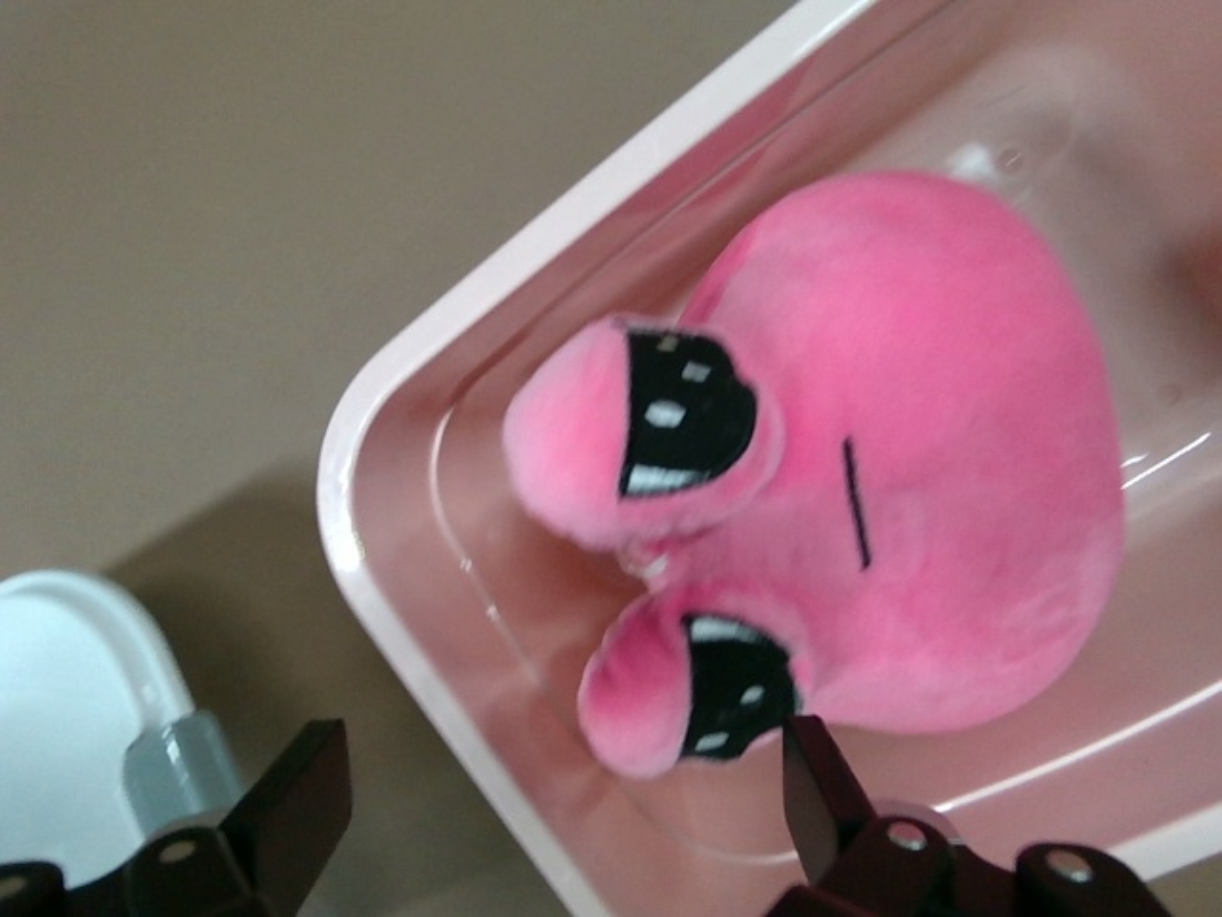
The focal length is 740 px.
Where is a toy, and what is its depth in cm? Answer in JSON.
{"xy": [850, 472], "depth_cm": 18.9}
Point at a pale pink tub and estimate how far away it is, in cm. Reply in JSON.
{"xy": [1079, 109], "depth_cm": 28.5}
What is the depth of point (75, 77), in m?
0.375
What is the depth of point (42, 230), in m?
0.393
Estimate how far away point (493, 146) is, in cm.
33.8
